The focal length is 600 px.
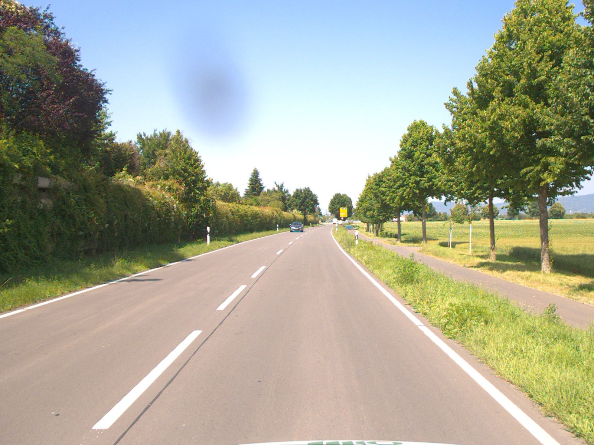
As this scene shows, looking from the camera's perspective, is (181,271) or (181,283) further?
(181,271)

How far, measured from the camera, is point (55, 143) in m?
20.6

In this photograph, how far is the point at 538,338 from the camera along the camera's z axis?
734 cm

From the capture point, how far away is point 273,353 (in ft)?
23.2

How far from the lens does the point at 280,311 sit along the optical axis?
10.4 metres

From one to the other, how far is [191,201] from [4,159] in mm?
24011

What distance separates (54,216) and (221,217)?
2855 centimetres

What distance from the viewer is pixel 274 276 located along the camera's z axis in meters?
17.0

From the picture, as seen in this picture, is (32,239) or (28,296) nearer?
(28,296)

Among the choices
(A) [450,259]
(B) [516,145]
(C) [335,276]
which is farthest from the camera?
(A) [450,259]

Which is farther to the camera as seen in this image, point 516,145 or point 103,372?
point 516,145

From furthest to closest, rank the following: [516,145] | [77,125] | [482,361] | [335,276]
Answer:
[516,145] → [77,125] → [335,276] → [482,361]

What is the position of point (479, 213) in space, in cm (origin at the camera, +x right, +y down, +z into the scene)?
(1226, -59, 3972)

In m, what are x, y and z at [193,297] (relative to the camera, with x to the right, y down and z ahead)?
(-2.09, 1.45, 12.22)

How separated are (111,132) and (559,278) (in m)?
25.5

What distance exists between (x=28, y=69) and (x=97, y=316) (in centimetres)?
976

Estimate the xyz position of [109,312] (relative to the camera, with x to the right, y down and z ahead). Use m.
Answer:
(-3.14, 1.44, 10.21)

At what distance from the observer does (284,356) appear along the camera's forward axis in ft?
22.6

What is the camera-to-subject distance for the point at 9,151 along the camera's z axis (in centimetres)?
1543

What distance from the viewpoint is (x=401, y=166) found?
54.3 metres

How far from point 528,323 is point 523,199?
24.7 meters

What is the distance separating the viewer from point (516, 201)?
3120cm

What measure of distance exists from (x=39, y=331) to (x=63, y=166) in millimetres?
11788
